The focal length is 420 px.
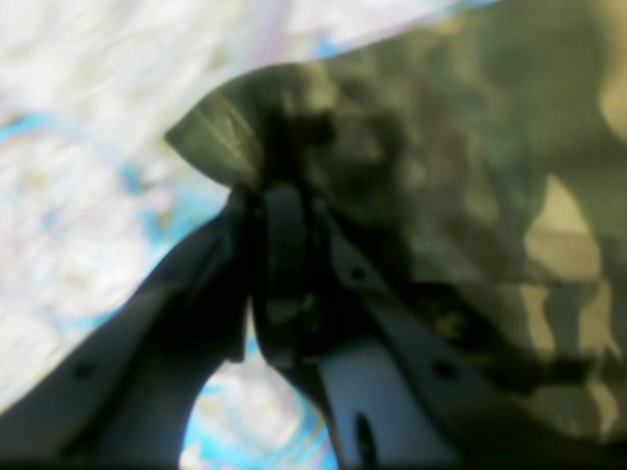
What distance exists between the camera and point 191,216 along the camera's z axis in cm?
14.9

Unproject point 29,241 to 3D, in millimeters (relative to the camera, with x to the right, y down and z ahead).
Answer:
(-117, 3, 162)

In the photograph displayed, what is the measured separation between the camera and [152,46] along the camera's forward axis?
0.445ft

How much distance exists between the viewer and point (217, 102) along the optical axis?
0.130m

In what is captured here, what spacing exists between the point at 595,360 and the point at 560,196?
0.052m

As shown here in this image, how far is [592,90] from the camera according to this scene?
0.115 meters

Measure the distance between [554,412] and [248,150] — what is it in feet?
0.412

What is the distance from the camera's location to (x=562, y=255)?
0.417ft

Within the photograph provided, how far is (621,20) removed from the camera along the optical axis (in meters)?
0.111

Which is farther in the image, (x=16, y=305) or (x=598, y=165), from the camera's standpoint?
(x=16, y=305)

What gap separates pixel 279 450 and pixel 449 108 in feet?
0.470

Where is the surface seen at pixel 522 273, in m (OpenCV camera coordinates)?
(0.061, 0.011, 0.130)

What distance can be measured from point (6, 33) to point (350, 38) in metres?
0.124

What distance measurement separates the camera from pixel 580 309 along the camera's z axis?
0.429 ft

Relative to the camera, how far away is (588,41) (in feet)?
0.371

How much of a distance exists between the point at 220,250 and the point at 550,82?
0.317 feet

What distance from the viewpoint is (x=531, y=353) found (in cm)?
13.5

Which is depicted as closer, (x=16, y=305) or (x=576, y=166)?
(x=576, y=166)

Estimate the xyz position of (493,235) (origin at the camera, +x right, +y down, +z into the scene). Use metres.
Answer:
(0.052, 0.000, 0.128)
